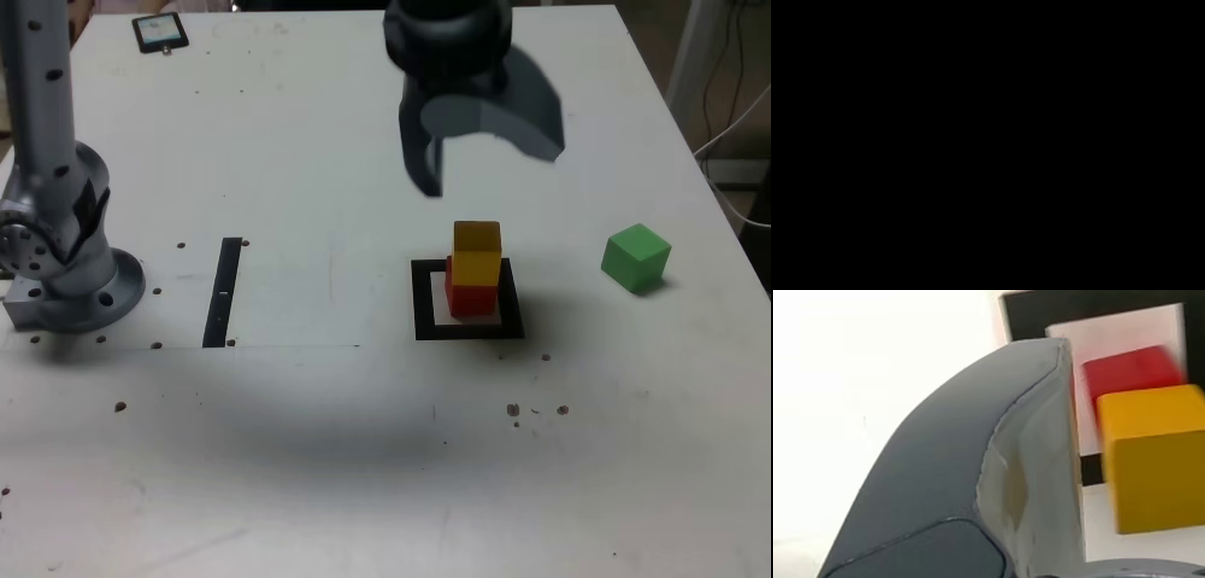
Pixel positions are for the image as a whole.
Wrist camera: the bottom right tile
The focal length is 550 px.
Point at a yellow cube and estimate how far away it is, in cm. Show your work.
Position in the image: (1163, 453)
Endpoints: (1157, 388), (1174, 527)
Span in the image = √((1174 − 1157)² + (527 − 388)²) = 140 px
Real span ≈ 5.5 cm
Distance from the camera = focal length × real span ÷ span in the image = 550 × 5.5 ÷ 140 = 21.6 cm
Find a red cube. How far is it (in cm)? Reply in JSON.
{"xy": [1127, 370], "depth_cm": 24.4}
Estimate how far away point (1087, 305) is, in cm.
25.0
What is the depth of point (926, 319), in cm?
24.8
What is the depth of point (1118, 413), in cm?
21.0
